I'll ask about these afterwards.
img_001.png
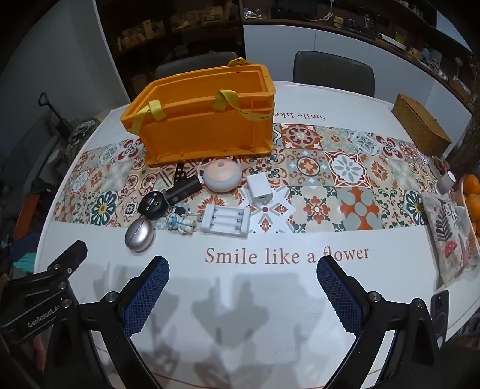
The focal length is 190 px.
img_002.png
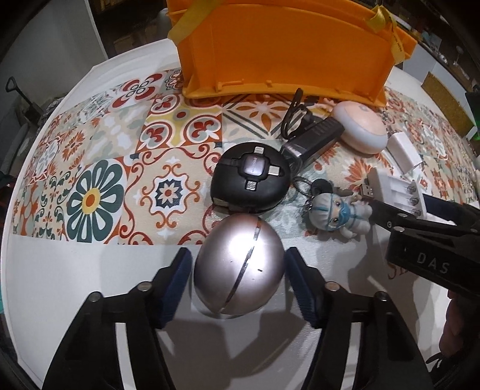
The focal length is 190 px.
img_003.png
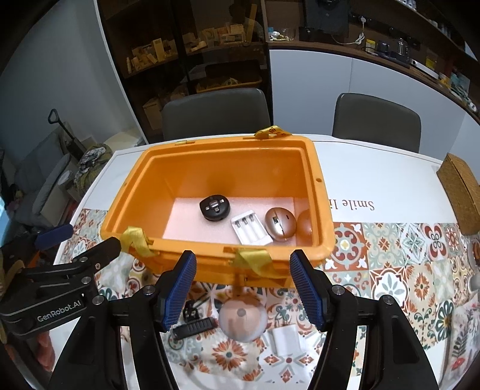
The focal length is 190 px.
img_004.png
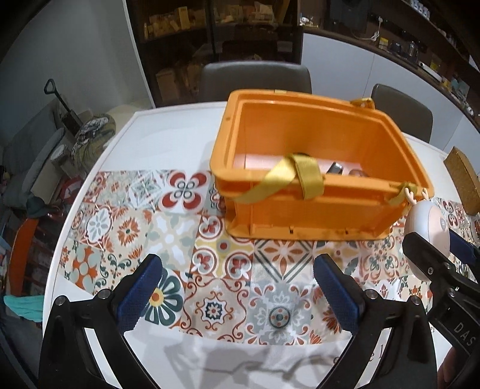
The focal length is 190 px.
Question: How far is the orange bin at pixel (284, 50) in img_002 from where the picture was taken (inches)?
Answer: Around 5.5 in

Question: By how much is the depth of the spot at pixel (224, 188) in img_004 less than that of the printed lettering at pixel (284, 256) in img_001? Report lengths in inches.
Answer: 3.7 in

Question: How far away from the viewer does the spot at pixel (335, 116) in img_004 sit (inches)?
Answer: Around 10.1 in

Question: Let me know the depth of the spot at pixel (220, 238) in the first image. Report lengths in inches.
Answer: Around 11.6 in

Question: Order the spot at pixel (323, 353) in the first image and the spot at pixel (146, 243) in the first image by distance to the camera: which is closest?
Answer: The spot at pixel (323, 353) in the first image

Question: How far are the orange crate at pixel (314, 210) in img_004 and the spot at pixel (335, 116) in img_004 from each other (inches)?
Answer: Around 7.1 in

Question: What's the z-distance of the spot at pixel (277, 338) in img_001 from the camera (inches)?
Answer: Around 8.4 in

